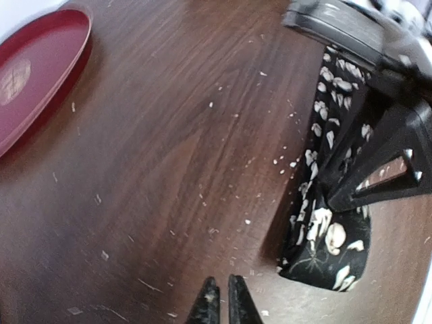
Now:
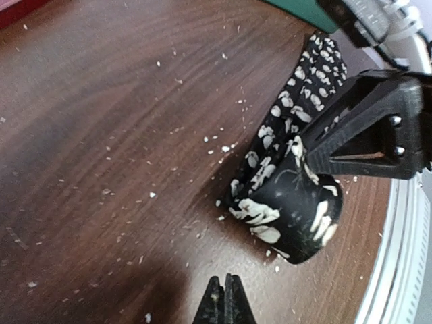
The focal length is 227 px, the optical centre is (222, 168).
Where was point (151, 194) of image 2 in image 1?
[247, 221]
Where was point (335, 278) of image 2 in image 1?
[404, 245]
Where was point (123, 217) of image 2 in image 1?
[231, 245]
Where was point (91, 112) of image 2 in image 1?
[174, 169]
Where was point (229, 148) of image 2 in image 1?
[295, 162]
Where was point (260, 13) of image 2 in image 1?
[274, 8]
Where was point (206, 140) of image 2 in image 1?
[275, 162]
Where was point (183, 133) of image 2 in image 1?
[255, 163]
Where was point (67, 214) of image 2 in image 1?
[186, 257]
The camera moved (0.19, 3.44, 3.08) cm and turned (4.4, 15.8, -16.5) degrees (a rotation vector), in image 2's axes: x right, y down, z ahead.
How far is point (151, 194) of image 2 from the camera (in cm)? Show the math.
Same point in image 1: (247, 221)
Lens distortion: small
Corrected for the turn = (247, 221) rotated by (-4.4, -15.8, 16.5) degrees = (165, 237)
Shift in y = 237 − 194 = 43 px
Pixels from centre = 237 − 168 = 69 px
Depth = (focal length × move down − pixels from centre × move ahead) ÷ shift = (227 × 3.44 − 69 × 3.08) ÷ 43 = (780.88 − 212.52) ÷ 43 = 568.36 ÷ 43 = 13.2 cm
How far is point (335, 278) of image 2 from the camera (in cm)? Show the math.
Same point in image 1: (404, 245)
Lens distortion: too large to triangulate
Depth by eye ≈ 15.5 cm
